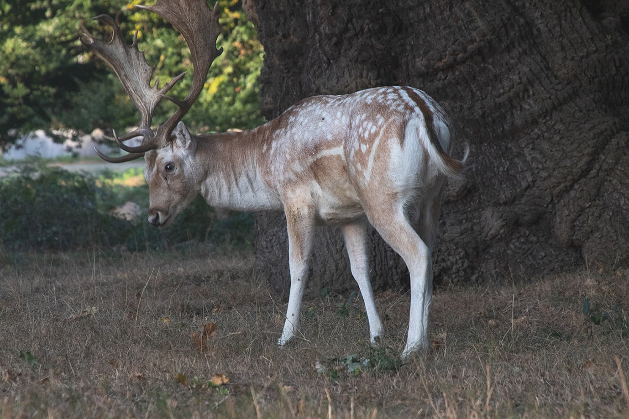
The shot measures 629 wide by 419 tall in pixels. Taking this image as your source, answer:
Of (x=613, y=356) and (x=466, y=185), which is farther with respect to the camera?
(x=466, y=185)

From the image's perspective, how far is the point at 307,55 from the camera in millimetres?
13742

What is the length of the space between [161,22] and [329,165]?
19.9 meters

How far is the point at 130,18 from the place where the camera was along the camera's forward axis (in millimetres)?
29250

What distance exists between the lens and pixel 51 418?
257 inches

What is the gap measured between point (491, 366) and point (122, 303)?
17.8ft

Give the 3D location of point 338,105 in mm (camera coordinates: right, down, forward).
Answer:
(163, -708, 10367)

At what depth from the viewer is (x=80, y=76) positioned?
99.5 feet

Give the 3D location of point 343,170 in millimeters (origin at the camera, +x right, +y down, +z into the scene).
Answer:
(194, -261, 10102)

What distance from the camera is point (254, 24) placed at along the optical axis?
49.8 ft

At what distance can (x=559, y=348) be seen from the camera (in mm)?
9383

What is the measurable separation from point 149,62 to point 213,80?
1603 mm

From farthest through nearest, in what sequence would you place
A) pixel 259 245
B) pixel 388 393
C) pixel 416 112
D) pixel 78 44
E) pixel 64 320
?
1. pixel 78 44
2. pixel 259 245
3. pixel 64 320
4. pixel 416 112
5. pixel 388 393

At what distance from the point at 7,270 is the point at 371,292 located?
27.1 ft

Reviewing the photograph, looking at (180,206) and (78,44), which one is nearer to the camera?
(180,206)

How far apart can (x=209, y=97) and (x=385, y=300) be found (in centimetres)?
1571

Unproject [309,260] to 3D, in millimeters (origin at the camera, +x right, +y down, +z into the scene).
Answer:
(-36, 360, 10695)

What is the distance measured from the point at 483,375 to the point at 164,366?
1.88 metres

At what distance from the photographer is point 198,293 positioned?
14.4 meters

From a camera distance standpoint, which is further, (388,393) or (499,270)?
(499,270)

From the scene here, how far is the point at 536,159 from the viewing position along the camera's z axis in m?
12.8

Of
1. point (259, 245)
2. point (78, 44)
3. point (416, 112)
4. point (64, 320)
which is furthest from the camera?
point (78, 44)

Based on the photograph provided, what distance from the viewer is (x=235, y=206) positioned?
11.6m
